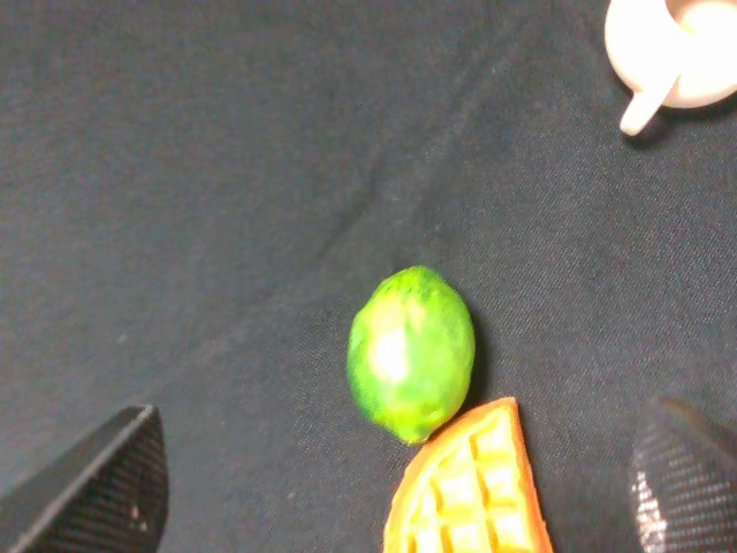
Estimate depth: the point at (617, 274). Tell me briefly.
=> 401 millimeters, roughly.
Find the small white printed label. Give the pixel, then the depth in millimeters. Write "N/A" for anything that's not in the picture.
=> N/A
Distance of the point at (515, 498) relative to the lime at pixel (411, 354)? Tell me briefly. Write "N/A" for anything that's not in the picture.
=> My estimate is 91 millimeters.
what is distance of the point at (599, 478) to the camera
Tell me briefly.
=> Close to 378 millimeters.
